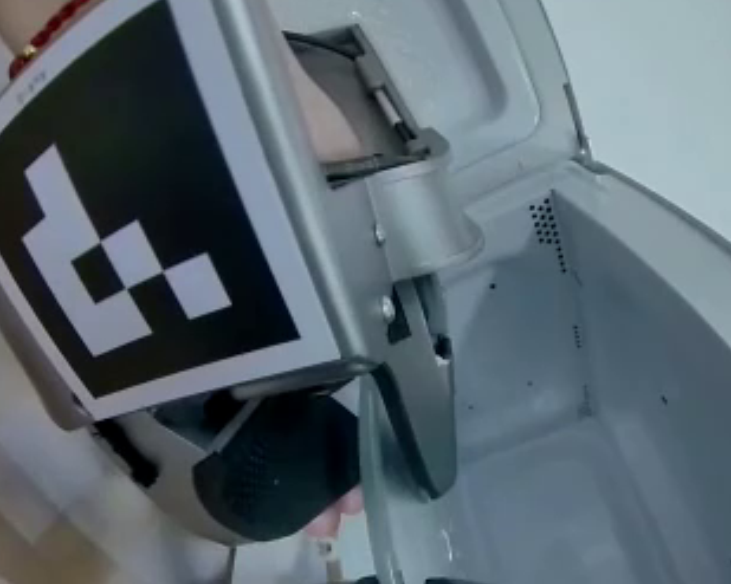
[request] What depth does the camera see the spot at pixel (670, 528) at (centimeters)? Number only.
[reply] 17.6
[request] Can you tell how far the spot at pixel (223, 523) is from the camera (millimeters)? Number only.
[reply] 95
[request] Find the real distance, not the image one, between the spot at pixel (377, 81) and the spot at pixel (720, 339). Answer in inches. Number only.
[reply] 5.9
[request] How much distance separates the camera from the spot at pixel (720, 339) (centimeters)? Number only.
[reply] 8.2
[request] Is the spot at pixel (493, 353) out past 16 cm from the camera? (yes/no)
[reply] Yes.
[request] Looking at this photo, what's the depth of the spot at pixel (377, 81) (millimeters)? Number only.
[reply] 139
